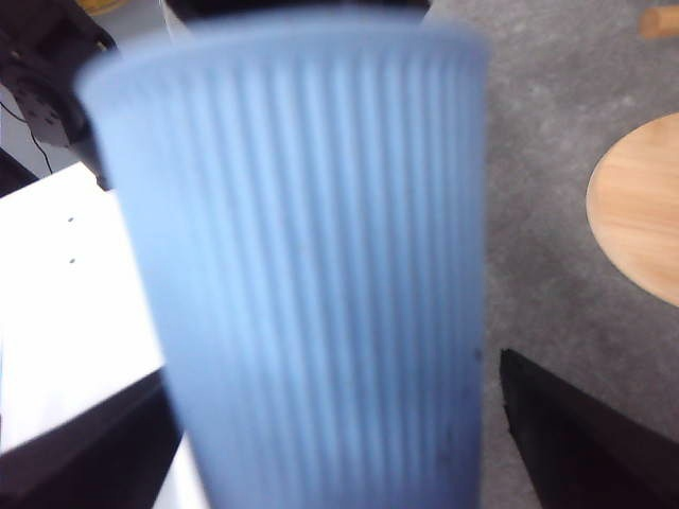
How far into the scene is the cup at 308,276, counting from the camera? Reply in plain English.
=> The camera is 0.068 metres from the cup at 308,276.
What's the camera's distance to point 126,491? Reply in plain English.
=> About 0.091 metres from the camera.
Which lies at a shorter distance from the camera: point 169,460 or point 333,306? Reply in plain English.
=> Pretty sure it's point 333,306.
i need the depth for point 628,57
Reply in plain English.
=> I'd say 0.366 metres.
How far does point 420,423 lie from the point of view of this shot? Reply in plain English.
=> 0.079 metres, roughly.
Which is at less depth: point 441,60 or point 106,207? Reply in plain English.
=> Looks like point 441,60.
Using depth, how far is point 169,460 from the cup at 308,276? Reply in plain English.
=> Around 0.069 metres, point to point.
Using depth, how far is point 628,57 from point 126,491? Reply in plain English.
=> About 0.422 metres.
